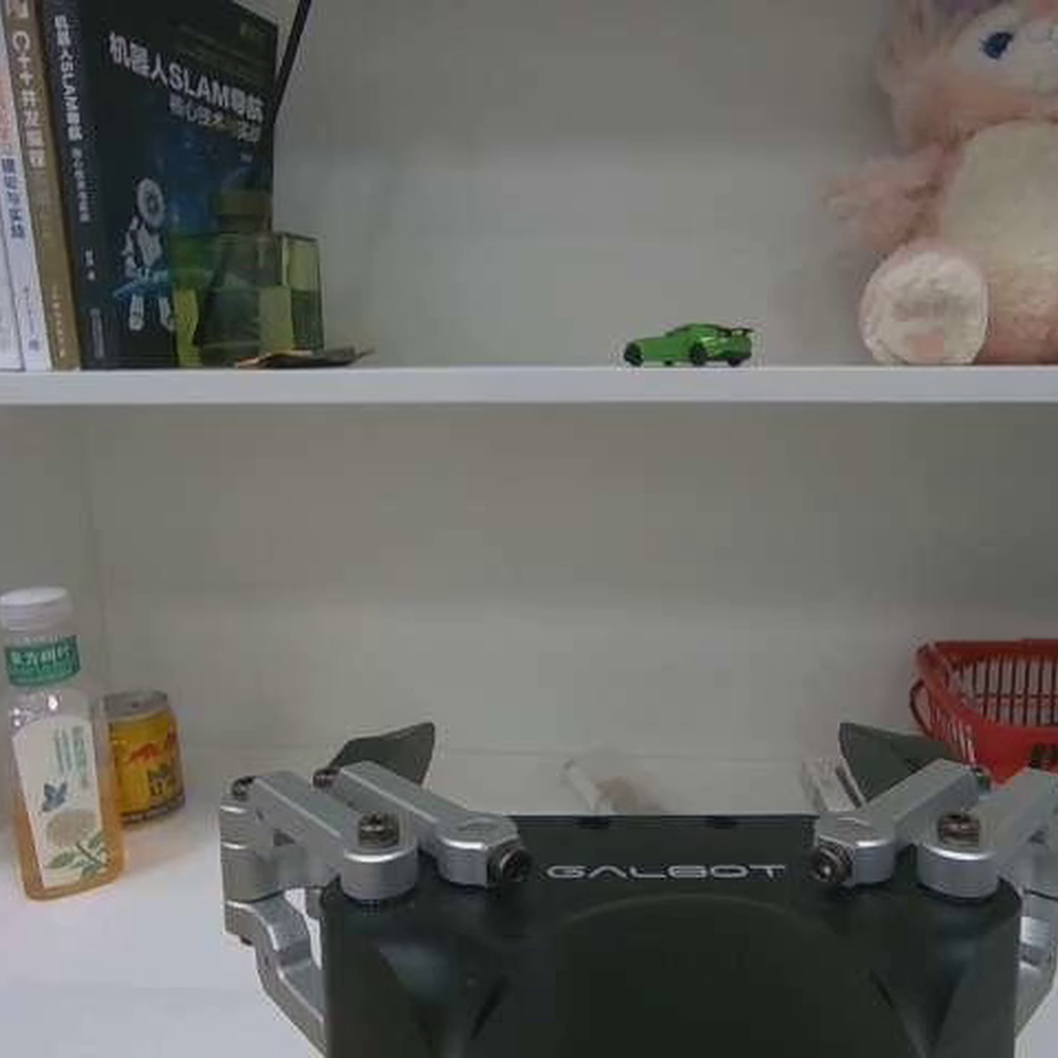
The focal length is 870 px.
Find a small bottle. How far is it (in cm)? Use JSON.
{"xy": [58, 770], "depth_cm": 55.5}
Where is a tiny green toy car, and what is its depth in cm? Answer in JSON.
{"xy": [702, 342], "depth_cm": 49.1}
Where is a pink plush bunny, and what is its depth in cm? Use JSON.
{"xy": [1023, 98], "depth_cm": 53.6}
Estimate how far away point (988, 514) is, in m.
0.706
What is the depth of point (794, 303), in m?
0.681
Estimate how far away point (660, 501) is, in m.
0.722
